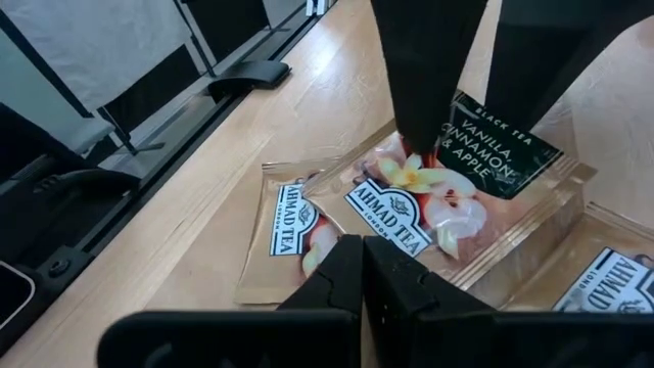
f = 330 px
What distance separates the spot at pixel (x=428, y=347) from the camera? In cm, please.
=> 5.0 cm
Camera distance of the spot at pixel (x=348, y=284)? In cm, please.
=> 6.9 cm
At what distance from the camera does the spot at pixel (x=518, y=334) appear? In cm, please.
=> 3.5 cm
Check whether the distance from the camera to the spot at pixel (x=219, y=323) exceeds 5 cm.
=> No
